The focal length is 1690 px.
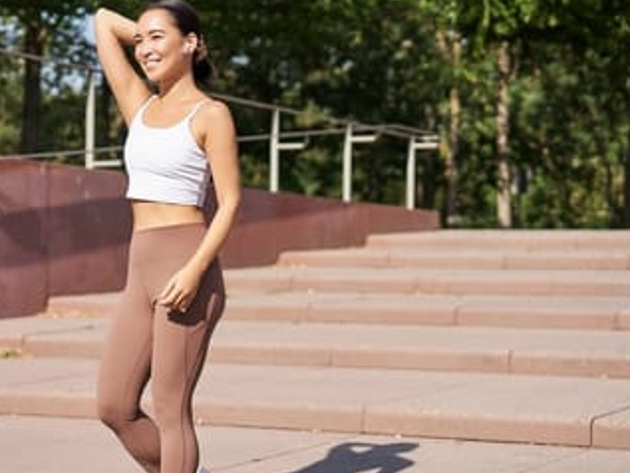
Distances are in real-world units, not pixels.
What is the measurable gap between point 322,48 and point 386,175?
5.69 metres

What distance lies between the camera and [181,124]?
17.6ft

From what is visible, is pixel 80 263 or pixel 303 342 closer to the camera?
pixel 303 342

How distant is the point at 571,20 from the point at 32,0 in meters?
8.82

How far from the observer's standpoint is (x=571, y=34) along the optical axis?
25.2m

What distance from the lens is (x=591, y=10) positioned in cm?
2340

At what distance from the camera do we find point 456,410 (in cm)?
813

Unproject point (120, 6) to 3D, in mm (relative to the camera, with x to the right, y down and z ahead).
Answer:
(-3168, -3733, 27436)

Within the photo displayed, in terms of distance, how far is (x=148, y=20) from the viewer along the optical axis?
5436mm

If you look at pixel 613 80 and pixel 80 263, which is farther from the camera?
pixel 613 80

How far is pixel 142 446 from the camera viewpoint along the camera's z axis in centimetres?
558

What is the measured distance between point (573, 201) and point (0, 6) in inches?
1126

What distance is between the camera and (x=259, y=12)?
3089 centimetres

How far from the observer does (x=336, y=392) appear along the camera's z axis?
9.05 meters

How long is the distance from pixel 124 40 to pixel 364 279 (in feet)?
29.4

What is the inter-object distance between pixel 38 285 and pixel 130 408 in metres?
8.31

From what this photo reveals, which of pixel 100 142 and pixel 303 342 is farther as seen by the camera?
pixel 100 142

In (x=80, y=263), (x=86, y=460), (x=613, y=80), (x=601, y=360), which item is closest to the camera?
(x=86, y=460)

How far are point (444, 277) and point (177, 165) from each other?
29.2ft

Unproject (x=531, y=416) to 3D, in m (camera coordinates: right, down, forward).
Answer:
(1.01, 0.84, 7.91)

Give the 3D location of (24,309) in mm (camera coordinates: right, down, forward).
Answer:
(-2316, 579, 13447)

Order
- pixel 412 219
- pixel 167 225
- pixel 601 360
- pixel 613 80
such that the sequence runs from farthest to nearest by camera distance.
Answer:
pixel 613 80, pixel 412 219, pixel 601 360, pixel 167 225

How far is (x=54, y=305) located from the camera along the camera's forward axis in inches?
534
